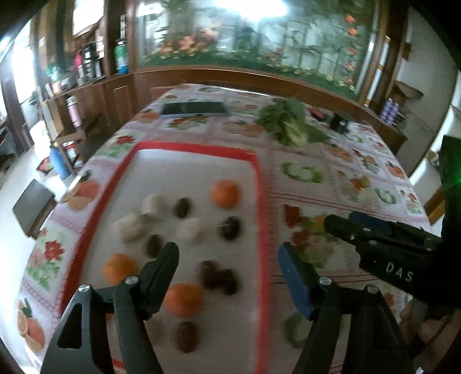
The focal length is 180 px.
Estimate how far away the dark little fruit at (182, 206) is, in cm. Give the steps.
Physical size: about 2.5 cm
Edges: (178, 217), (187, 197)
Size in pixels = sqrt((187 - 178)^2 + (217 - 197)^2) = 22 px
Distance = focal length * physical size / size in pixels = 180 * 2.5 / 22 = 20.5 cm
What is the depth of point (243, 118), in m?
0.394
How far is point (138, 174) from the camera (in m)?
0.243
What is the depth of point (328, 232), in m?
0.141
